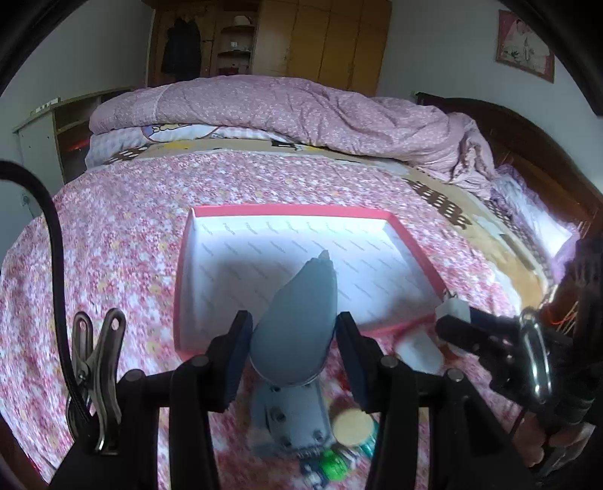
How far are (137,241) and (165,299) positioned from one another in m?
0.096

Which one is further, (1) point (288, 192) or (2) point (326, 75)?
(2) point (326, 75)

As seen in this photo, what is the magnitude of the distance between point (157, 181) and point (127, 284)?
9.23 inches

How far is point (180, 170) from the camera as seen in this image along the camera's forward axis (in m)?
0.382

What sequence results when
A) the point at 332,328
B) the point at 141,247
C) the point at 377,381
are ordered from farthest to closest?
the point at 141,247, the point at 332,328, the point at 377,381

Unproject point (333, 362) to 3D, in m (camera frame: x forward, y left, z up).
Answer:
(0.184, -0.037, -0.091)

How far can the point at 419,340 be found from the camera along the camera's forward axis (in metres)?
0.190

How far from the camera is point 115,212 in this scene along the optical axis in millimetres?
253

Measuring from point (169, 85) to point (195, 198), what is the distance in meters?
0.630

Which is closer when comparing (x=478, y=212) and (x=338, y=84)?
(x=478, y=212)

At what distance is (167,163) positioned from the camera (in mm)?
407

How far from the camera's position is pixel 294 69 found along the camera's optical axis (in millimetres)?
2028

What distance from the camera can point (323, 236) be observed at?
0.295m

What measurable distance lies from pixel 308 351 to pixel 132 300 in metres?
0.180

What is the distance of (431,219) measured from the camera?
0.402 meters

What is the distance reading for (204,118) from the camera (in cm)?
57.3

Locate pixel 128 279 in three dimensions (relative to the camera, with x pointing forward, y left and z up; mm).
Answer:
(194, 168, -23)

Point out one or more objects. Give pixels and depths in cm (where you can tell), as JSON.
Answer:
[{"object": "white case", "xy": [418, 349], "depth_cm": 18.4}, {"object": "shallow pink tray", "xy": [415, 249], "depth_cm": 28.1}, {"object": "green packet", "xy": [332, 466]}, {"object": "rolled pink quilt", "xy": [302, 109], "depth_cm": 64.3}, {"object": "grey-blue bracket", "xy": [288, 418], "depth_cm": 13.9}]
